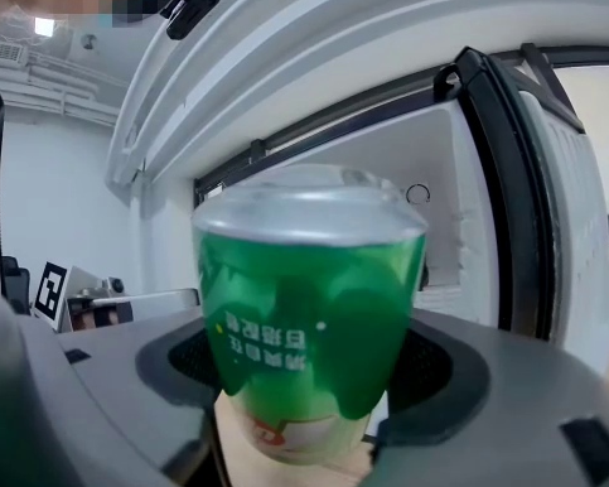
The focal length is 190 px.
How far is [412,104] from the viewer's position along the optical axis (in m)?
0.150

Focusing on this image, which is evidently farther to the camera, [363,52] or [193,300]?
[363,52]

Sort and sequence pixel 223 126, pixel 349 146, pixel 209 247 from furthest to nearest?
pixel 223 126 → pixel 349 146 → pixel 209 247

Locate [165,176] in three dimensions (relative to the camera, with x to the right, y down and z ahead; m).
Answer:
(-1.376, -0.618, 1.560)

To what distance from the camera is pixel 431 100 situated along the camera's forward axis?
138 millimetres

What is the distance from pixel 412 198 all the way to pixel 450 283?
0.573 feet

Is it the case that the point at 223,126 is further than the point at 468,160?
Yes

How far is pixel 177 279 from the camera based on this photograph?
151.5cm

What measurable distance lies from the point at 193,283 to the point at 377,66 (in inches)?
80.86

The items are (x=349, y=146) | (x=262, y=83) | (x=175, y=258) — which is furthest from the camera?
(x=175, y=258)

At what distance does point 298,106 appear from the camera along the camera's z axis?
84.6 cm

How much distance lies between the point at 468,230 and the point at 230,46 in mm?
1084

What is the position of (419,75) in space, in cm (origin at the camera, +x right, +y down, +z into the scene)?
(55.1, -78.0, 59.8)

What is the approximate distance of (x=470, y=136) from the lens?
0.124 m

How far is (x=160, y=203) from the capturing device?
1643 millimetres

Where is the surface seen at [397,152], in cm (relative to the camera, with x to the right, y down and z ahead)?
(13.3, -12.6, 23.1)

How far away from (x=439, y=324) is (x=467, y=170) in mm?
167

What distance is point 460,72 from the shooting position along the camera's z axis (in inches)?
3.72

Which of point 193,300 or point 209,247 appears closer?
point 209,247

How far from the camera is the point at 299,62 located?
0.637 meters

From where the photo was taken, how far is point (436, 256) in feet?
1.003

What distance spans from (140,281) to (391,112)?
2440 millimetres

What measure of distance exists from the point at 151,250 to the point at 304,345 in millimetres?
2472
